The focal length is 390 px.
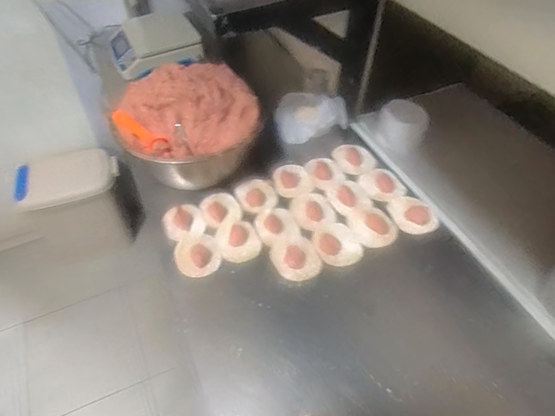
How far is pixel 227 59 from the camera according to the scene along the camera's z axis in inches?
44.51

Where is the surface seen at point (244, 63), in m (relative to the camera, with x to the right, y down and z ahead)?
(-0.102, -0.437, 1.170)

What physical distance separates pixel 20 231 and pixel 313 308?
1.579m

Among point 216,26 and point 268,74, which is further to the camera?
point 268,74

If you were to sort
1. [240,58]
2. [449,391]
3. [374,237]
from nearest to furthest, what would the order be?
[449,391]
[374,237]
[240,58]

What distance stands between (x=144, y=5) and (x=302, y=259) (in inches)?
39.70

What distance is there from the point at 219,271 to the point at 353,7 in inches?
20.04

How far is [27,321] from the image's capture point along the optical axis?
1.403 m

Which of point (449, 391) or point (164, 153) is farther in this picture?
point (164, 153)

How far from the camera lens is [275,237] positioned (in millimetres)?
677

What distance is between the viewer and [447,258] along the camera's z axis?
645 mm

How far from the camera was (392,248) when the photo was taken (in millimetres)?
664

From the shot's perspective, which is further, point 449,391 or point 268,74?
point 268,74

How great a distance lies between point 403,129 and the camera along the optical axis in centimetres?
81.3

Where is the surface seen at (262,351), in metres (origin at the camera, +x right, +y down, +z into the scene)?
(-0.023, 0.207, 0.554)

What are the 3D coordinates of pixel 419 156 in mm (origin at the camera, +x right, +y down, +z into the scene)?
(287, -105, 821)

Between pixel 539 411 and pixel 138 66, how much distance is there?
1.054 metres

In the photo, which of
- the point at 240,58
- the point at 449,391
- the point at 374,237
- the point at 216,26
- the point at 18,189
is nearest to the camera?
the point at 449,391

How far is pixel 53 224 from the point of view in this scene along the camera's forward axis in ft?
5.363

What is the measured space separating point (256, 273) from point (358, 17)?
48.1 cm

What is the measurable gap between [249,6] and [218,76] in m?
0.132

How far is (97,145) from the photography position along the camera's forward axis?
1.466m

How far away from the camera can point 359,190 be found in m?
0.746
